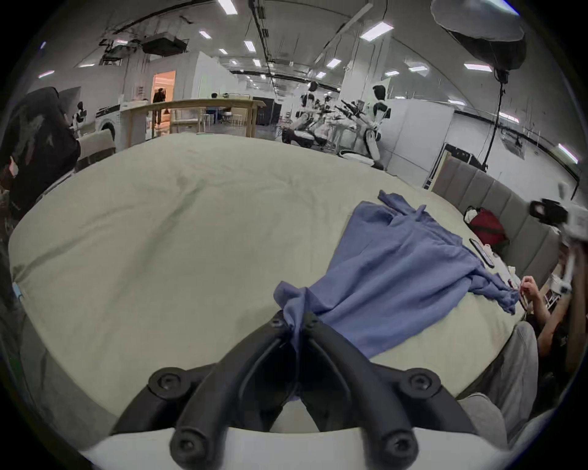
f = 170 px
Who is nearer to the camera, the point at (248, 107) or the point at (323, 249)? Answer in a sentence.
The point at (323, 249) is closer.
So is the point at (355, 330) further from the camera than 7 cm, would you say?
Yes
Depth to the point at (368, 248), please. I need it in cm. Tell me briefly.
Close to 23.7 cm.
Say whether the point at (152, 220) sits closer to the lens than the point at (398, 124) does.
Yes
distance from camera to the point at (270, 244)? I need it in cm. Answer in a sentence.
The point at (270, 244) sits about 21.2 cm away.
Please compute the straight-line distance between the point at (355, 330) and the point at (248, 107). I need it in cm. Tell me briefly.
Looks like 192.0 cm.
